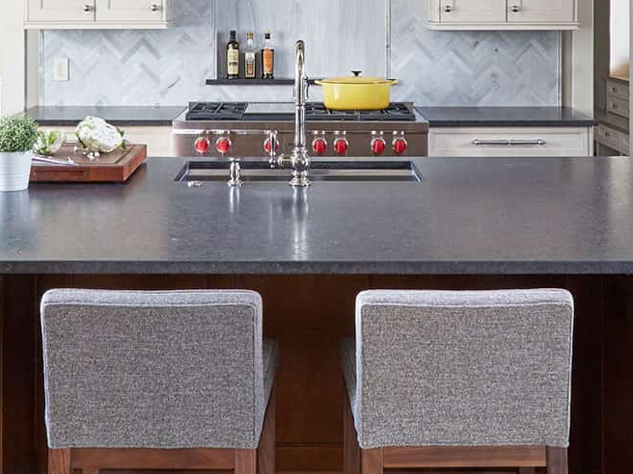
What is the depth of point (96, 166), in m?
3.29
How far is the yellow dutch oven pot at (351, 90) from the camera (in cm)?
546.5
